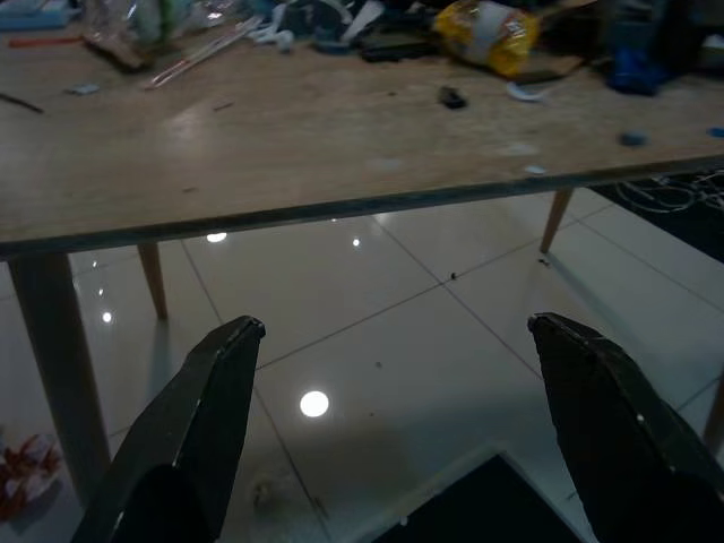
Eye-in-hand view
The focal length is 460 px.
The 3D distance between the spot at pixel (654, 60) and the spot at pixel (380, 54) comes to 30.8 cm.
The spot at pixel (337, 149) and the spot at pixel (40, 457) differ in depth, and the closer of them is the spot at pixel (337, 149).
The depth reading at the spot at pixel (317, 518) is 85.3 cm.
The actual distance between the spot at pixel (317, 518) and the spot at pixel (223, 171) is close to 72.5 cm.
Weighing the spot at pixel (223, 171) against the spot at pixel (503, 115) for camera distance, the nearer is the spot at pixel (223, 171).
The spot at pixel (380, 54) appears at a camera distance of 55.1 cm.
